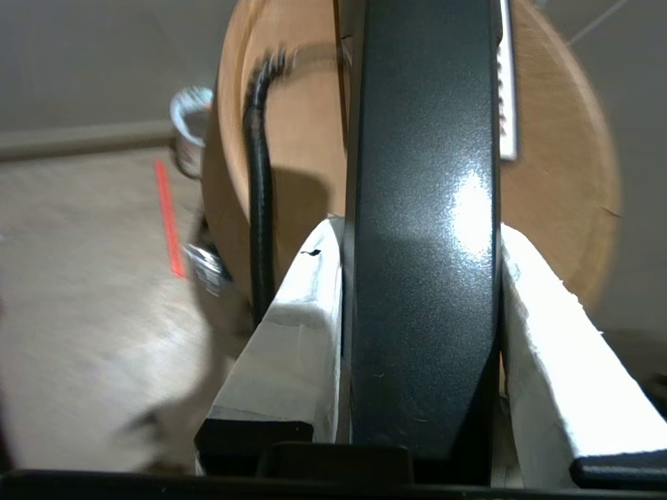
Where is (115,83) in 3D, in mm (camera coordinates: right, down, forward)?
(-307, -236, 666)

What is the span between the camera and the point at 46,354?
771mm

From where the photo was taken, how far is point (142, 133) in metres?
0.83

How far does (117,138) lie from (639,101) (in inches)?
38.34

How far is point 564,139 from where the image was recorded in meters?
0.44

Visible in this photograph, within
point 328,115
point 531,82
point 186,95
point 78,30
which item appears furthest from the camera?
point 186,95

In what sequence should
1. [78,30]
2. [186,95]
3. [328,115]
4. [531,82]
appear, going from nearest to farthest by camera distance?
1. [328,115]
2. [531,82]
3. [78,30]
4. [186,95]

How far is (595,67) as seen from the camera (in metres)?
0.88

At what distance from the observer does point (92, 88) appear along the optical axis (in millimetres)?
662

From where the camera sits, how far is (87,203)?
84.4 cm

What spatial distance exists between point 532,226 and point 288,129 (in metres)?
0.24

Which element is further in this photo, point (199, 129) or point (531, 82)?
point (199, 129)

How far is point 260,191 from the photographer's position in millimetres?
316

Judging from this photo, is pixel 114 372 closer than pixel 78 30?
No

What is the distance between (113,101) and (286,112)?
0.49 m

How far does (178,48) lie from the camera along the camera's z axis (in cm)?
63.4

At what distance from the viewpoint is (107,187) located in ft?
2.82

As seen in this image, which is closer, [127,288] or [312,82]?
[312,82]

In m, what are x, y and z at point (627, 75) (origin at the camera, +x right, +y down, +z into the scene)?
(0.577, -0.344, 0.831)

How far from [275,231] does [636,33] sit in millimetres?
872

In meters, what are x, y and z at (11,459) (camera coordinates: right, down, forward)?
(-0.488, 0.320, 0.721)

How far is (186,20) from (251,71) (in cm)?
31.2

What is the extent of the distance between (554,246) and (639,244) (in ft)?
2.13
